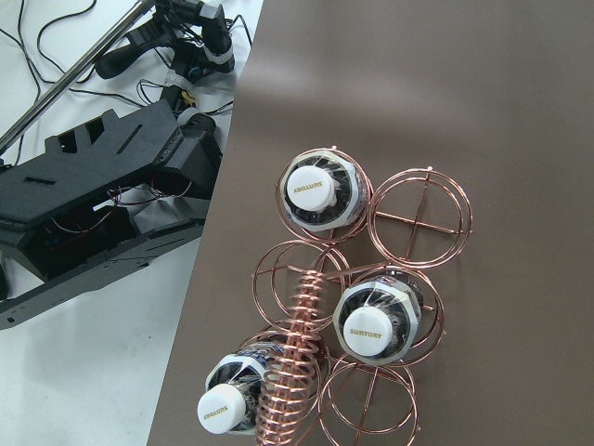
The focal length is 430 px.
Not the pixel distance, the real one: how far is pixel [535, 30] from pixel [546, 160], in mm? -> 139 mm
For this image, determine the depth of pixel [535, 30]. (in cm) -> 45.6 cm
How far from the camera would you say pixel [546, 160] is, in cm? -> 45.0 cm
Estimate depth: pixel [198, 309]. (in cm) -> 53.7 cm
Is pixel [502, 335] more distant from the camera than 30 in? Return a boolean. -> false
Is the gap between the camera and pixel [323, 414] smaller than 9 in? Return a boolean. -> false
